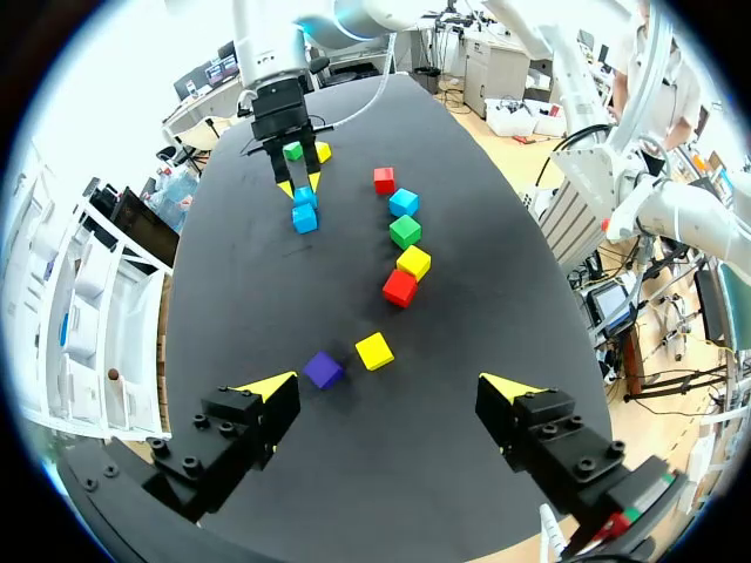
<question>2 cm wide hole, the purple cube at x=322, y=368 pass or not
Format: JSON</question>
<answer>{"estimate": false}</answer>
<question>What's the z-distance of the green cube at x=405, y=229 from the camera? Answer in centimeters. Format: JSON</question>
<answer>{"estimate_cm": 31.3}</answer>
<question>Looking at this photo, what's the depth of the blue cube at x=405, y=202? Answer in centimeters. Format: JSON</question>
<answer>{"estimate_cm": 33.0}</answer>
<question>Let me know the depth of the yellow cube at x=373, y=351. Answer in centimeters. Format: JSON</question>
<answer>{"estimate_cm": 25.8}</answer>
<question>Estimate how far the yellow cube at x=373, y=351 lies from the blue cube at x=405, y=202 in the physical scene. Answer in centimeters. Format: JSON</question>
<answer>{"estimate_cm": 20.4}</answer>
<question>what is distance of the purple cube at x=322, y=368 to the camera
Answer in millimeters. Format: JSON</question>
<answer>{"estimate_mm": 254}</answer>
